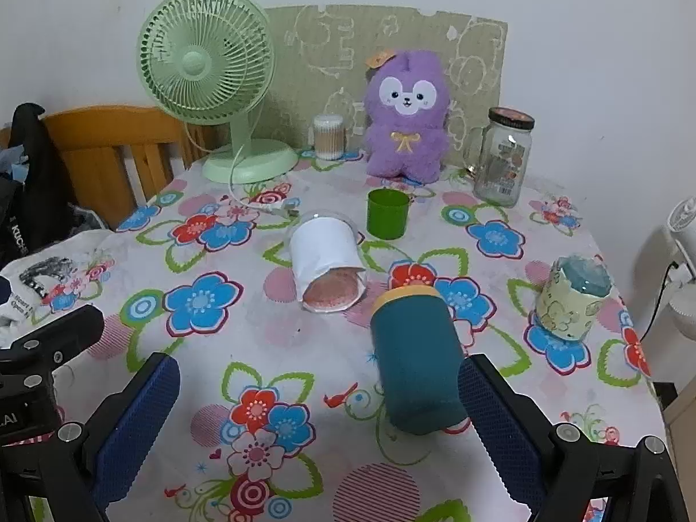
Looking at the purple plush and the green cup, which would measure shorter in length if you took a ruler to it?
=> The green cup.
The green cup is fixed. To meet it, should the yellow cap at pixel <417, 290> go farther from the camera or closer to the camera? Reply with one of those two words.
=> Farther.
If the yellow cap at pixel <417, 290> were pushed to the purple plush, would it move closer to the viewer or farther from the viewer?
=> Farther.
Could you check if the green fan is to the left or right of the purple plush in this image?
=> Left.
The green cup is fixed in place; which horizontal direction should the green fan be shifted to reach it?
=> Right.
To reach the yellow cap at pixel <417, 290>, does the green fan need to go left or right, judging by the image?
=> Right.
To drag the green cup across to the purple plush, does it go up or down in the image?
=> Up.
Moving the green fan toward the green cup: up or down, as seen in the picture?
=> Down.
